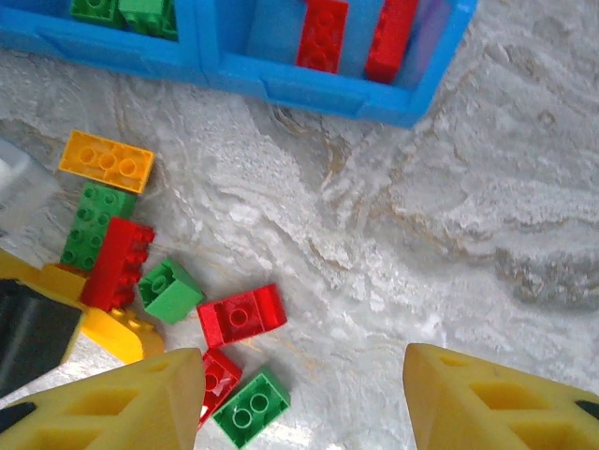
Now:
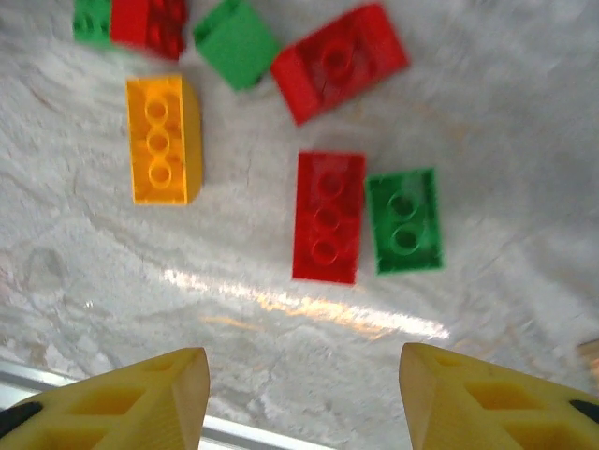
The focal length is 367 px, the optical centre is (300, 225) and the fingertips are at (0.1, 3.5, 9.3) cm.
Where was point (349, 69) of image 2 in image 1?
[246, 324]
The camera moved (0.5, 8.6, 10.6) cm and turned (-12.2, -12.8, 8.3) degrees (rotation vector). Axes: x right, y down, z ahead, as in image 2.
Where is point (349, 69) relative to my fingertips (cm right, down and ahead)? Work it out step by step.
Same point in image 1: (246, 324)
Lens distortion: small
With the camera's turn undone = (246, 324) rotated by (12.2, 12.8, -8.3) degrees = (338, 244)
Disparity in y = 244 - 69 = 175 px
Pixels from centre = 244 - 225 = 19 px
Depth = (focal length * move down - pixels from centre * move ahead) / disparity = (367 * 8.6 - 19 * 10.6) / 175 = (3156.2 - 201.4) / 175 = 2954.8 / 175 = 16.9 cm
Right of the camera = (x - centre x) * depth / focal length = (349 - 300) * 16.9 / 367 = 2.3 cm
Down from the camera = (y - centre y) * depth / focal length = (69 - 225) * 16.9 / 367 = -7.2 cm
From the fingertips = (right, down, depth) - fingertips = (2.3, -7.2, 16.9) - (0.1, 3.5, 9.3) = (2.2, -10.7, 7.6) cm
Would closing now pinch that exact spot? no
